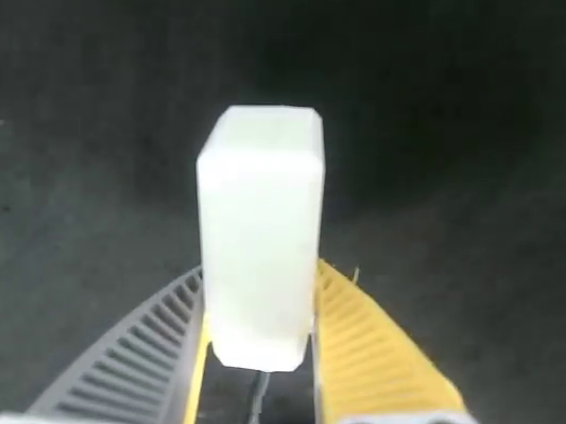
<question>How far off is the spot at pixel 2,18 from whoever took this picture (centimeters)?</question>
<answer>It's 10.7 centimeters away.</answer>
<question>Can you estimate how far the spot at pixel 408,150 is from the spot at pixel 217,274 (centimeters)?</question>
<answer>Looks like 6.3 centimeters.</answer>
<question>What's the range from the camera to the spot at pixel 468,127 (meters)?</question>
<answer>It's roughly 0.131 meters from the lens.</answer>
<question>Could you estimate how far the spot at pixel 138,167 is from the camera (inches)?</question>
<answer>5.1 inches.</answer>
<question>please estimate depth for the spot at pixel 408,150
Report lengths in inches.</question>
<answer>5.2 inches.</answer>
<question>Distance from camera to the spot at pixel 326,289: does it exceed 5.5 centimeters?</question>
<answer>Yes.</answer>
